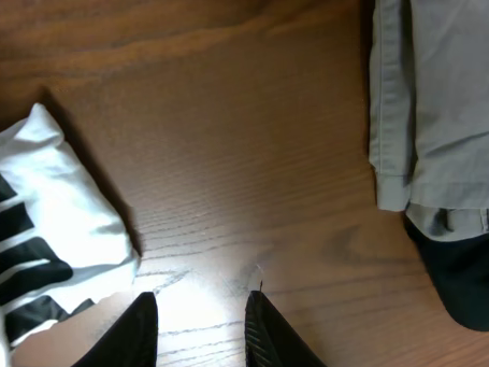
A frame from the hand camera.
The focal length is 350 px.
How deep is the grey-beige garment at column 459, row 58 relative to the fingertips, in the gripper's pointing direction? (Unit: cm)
Estimated 18.5 cm.

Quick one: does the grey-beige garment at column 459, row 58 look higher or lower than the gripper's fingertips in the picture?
The grey-beige garment at column 459, row 58 is higher in the picture.

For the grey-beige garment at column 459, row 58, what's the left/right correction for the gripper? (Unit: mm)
Roughly 177 mm to the right for the grey-beige garment at column 459, row 58.

